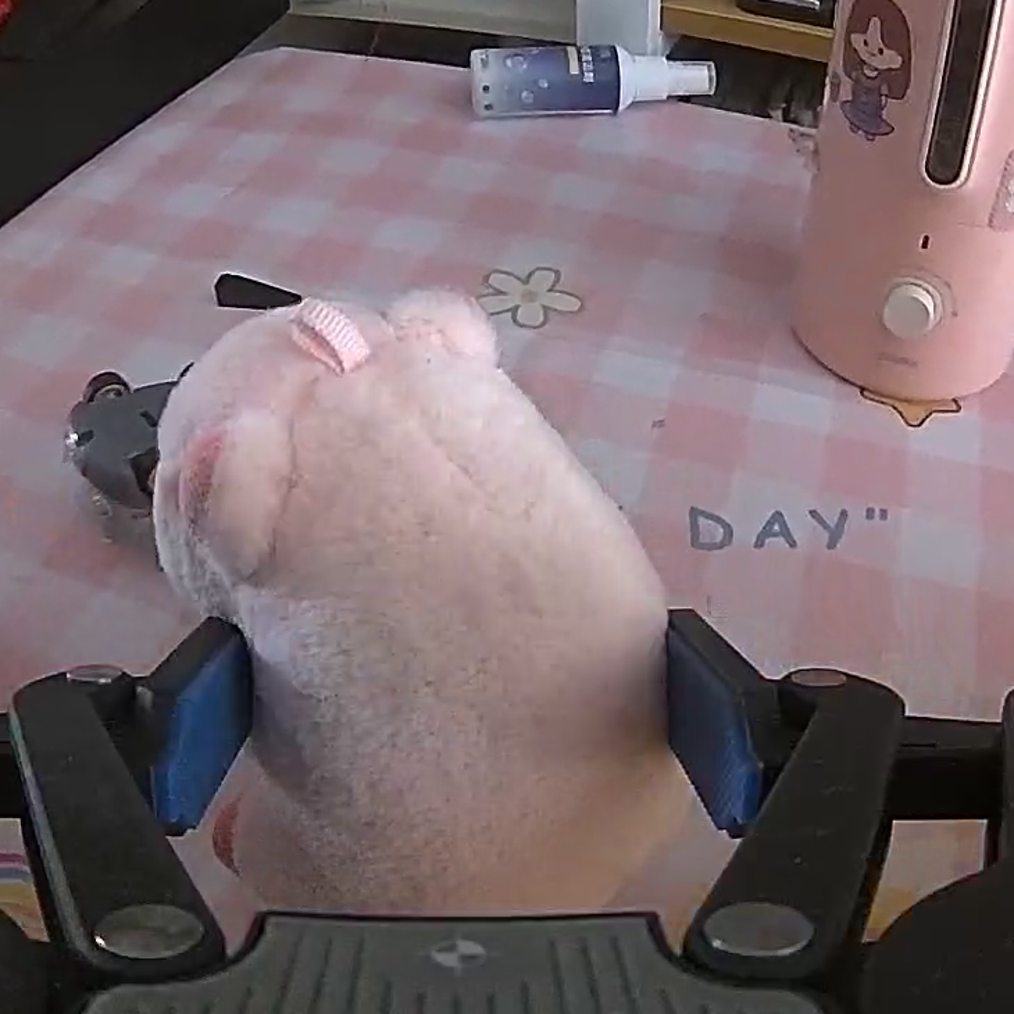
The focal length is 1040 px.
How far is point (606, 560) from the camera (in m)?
0.12
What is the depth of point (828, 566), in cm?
27.8
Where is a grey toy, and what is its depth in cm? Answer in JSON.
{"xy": [113, 436], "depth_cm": 26.4}
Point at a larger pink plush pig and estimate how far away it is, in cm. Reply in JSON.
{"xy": [407, 574], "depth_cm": 11.4}
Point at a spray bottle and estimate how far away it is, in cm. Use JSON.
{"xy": [570, 79], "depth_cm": 47.6}
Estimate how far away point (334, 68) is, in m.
0.55
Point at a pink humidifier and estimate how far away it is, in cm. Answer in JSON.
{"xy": [946, 129], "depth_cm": 26.2}
